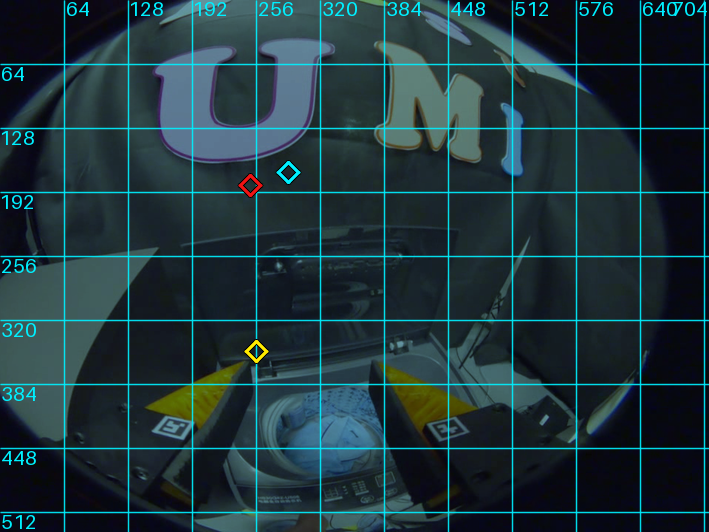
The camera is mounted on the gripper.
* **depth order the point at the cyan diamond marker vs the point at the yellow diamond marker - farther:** The point at the cyan diamond marker.
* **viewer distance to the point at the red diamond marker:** 37.2 cm.
